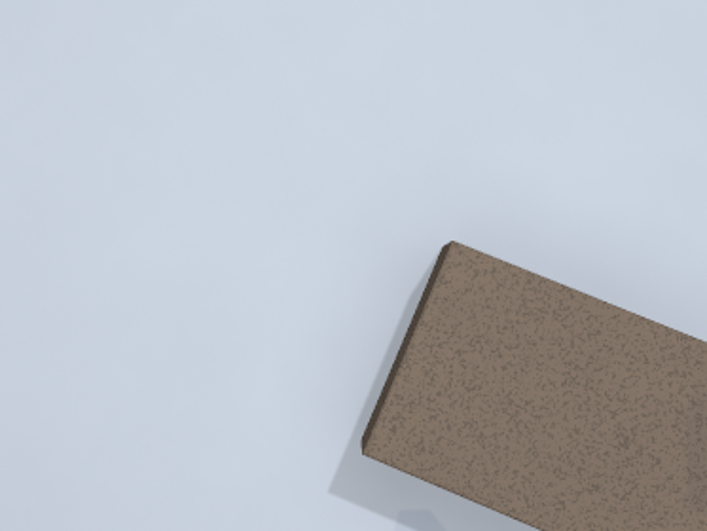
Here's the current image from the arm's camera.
More than 41 cm between the camera and the box seen at 601,427? (yes/no) No
depth from camera for the spot at 217,19
Give it in centimetres. Tell me briefly. Approximately 28 cm.
Where along the depth axis is the spot at 44,490, counting from the camera? Give it in centimetres. Tell me briefly. 27 cm.
Checking: how far is the box seen at 601,427 from the spot at 294,251? Give it in centimetres. Tell me briefly. Roughly 12 cm.
How far does the spot at 391,258 lie from the point of view of this shot? Give it in centimetres. Answer in a sentence. I'd say 28 cm.
Tell me the distance between the spot at 391,258 and the spot at 184,55. Give it in centimetres. Tell me briefly. Roughly 11 cm.
What's the range from the camera to the spot at 184,55? Give it in centimetres. Tell me briefly. 28 cm, roughly.
